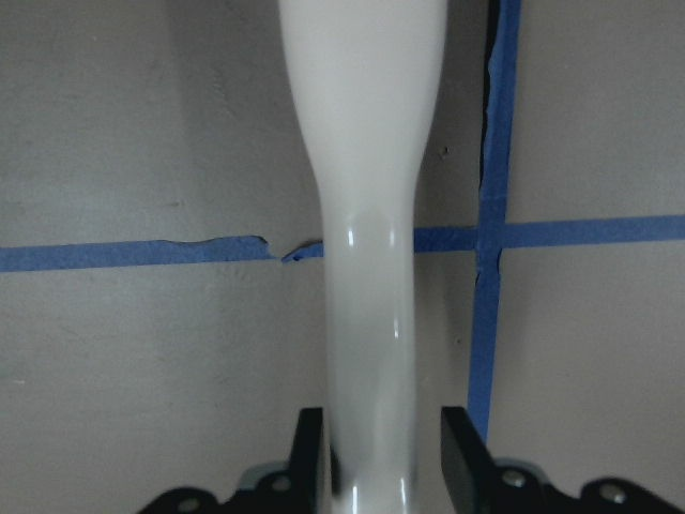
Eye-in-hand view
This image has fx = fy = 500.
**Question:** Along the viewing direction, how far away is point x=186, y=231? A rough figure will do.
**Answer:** about 19 cm

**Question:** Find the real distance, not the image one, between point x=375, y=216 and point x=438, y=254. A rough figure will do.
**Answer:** about 7 cm

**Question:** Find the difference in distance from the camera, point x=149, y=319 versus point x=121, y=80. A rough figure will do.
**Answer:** about 4 cm

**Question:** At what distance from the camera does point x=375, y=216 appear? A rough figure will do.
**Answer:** about 13 cm

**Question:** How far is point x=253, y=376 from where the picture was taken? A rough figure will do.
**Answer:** about 21 cm

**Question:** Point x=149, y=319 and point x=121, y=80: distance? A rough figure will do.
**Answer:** about 9 cm

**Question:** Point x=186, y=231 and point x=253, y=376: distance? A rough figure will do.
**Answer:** about 7 cm

